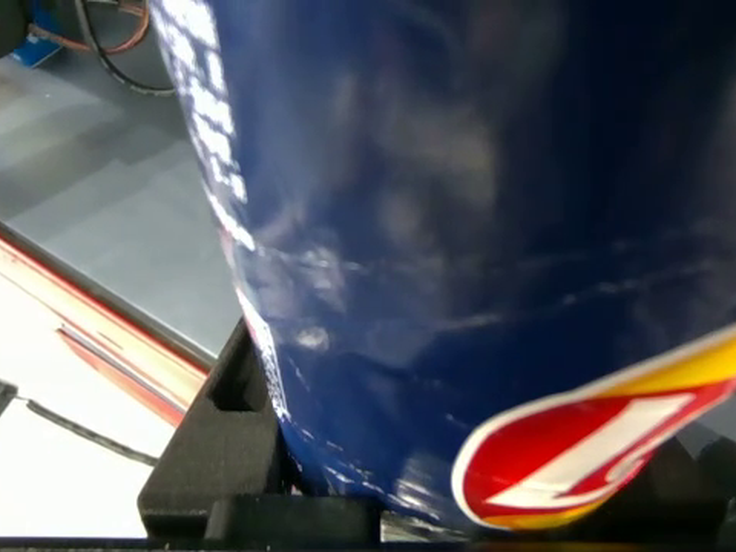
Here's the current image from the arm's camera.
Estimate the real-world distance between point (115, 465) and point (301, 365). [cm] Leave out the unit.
130.4

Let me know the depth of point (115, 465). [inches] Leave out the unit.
45.2

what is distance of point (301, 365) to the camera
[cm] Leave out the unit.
5.8

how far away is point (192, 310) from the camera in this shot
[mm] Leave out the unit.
324

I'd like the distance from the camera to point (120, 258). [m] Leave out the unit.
0.350

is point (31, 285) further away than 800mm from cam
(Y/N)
N

